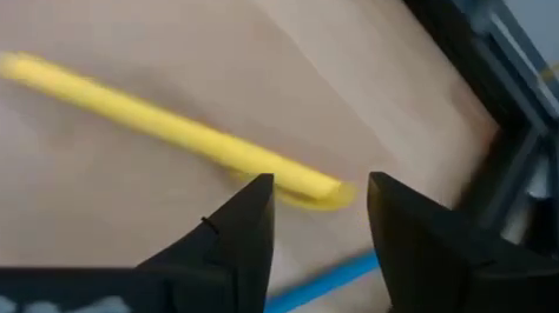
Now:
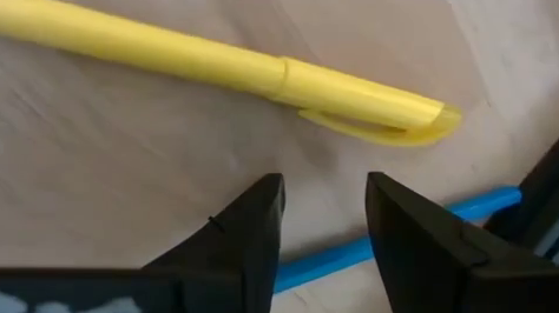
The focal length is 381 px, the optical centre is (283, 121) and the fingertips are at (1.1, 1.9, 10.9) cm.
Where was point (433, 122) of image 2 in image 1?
[331, 194]
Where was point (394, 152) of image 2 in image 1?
[310, 215]
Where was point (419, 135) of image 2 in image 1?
[325, 203]
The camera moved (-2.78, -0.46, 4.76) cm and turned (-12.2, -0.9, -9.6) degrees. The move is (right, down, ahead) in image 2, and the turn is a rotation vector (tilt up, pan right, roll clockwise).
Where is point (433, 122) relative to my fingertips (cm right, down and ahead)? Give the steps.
In image 1: (331, 194)
Lens distortion: small
Corrected for the turn = (331, 194) rotated by (12.2, 0.9, 9.6) degrees = (330, 120)
Disparity in x = 330 - 433 = -103 px
Pixels from centre = 330 - 283 = 47 px
Depth = (focal length × move right - pixels from centre × move ahead) / disparity = (381 × (-2.78) - 47 × 4.76) / (-103) = (-1059.18 - 223.72) / (-103) = -1282.9 / (-103) = 12.5 cm
Right of the camera = (x - centre x) × depth / focal length = (433 - 283) × 12.5 / 381 = 4.9 cm
Down from the camera = (y - centre y) × depth / focal length = (122 - 121) × 12.5 / 381 = 0.0 cm
Offset = (right, down, depth) - fingertips = (4.9, 0.0, 12.5) - (1.1, 1.9, 10.9) = (3.8, -1.9, 1.6) cm
Would closing now pinch that exact spot? no
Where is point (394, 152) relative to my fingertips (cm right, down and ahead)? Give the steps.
In image 1: (310, 215)
Lens distortion: small
Corrected for the turn = (310, 215) rotated by (12.2, 0.9, 9.6) degrees = (306, 136)
Disparity in x = 306 - 394 = -88 px
Pixels from centre = 306 - 283 = 23 px
Depth = (focal length × move right - pixels from centre × move ahead) / disparity = (381 × (-2.78) - 23 × 4.76) / (-88) = (-1059.18 - 109.48) / (-88) = -1168.66 / (-88) = 13.3 cm
Right of the camera = (x - centre x) × depth / focal length = (394 - 283) × 13.3 / 381 = 3.9 cm
Down from the camera = (y - centre y) × depth / focal length = (152 - 121) × 13.3 / 381 = 1.1 cm
Offset = (right, down, depth) - fingertips = (3.9, 1.1, 13.3) - (1.1, 1.9, 10.9) = (2.8, -0.8, 2.4) cm
Would closing now pinch that exact spot? no
